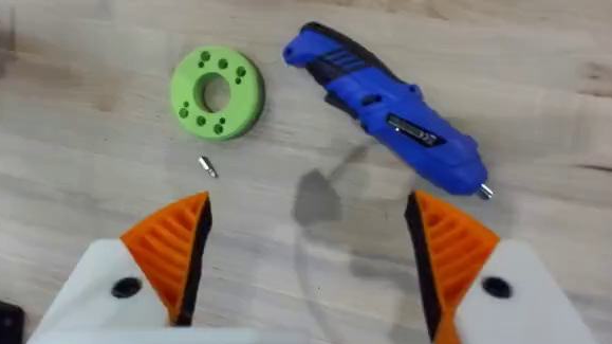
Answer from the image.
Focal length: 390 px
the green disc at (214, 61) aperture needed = 9 cm
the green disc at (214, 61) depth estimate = 36 cm
